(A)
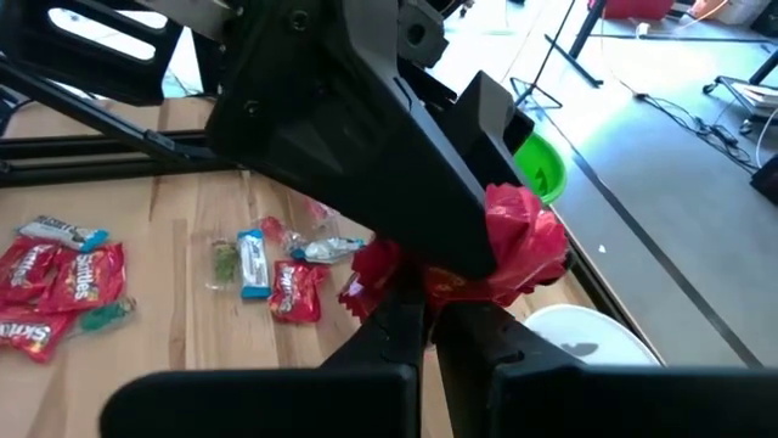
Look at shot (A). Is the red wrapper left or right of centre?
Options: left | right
left
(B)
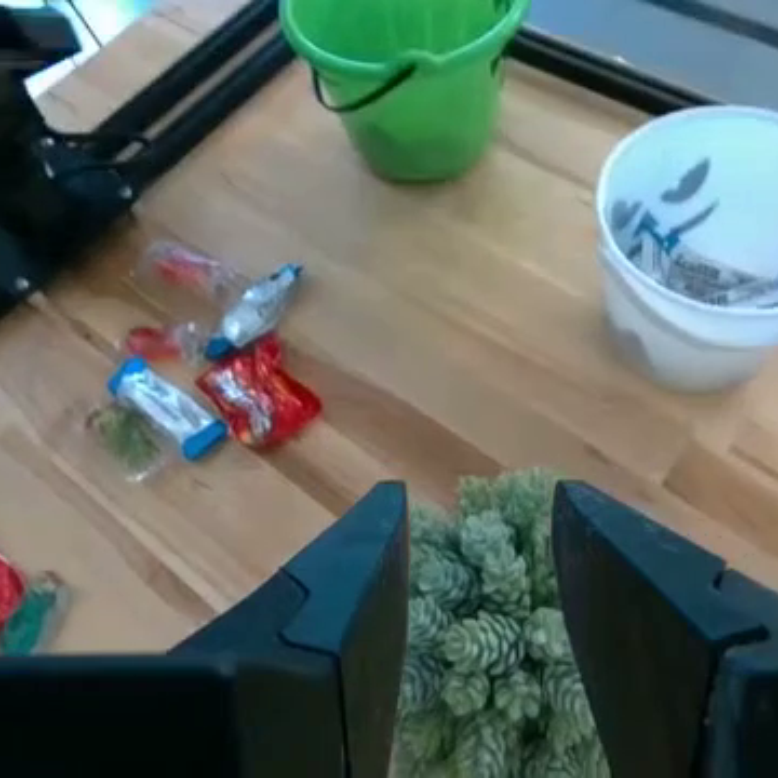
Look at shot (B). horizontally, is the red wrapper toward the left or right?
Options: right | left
left
